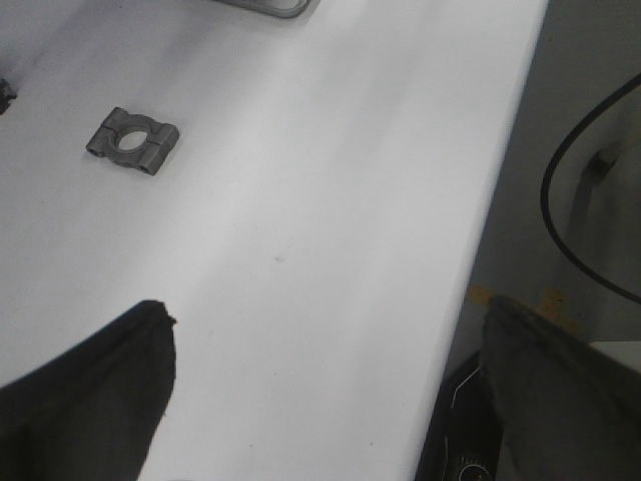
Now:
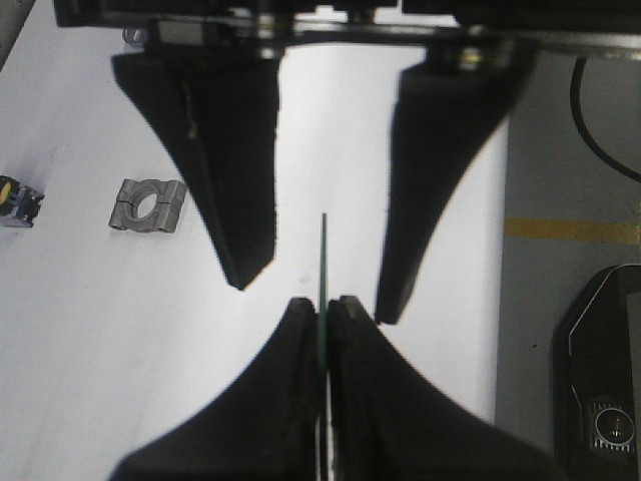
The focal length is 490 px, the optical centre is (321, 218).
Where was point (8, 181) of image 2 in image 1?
out of view
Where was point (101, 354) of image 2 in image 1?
[41, 274]
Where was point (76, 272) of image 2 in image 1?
[34, 183]
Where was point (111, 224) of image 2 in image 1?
[89, 147]
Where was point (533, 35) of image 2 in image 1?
moved
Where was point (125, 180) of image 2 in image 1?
[116, 108]
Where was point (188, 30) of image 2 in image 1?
moved
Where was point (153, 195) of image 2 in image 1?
[143, 133]
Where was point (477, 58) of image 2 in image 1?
moved
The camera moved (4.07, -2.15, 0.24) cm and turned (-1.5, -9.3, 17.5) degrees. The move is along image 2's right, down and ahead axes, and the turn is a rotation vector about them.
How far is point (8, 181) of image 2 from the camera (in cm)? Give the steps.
Same point in image 1: out of view, so can't triangulate
Estimated depth ≈ 37.8 cm
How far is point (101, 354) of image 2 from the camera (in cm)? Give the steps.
Same point in image 1: (41, 274)
Lens distortion: small
Corrected for the turn = (41, 274) rotated by (1.5, 9.3, -17.5) degrees = (163, 322)
Disparity in x = 163 − 101 = 62 px
Pixels from centre = 163 − 321 = -158 px
Depth = (focal length × move right − pixels from centre × move ahead) ÷ disparity = (490 × 4.07 − (-158) × 0.24) ÷ 62 = (1994.3 − (-37.92)) ÷ 62 = 2032.22 ÷ 62 = 32.8 cm
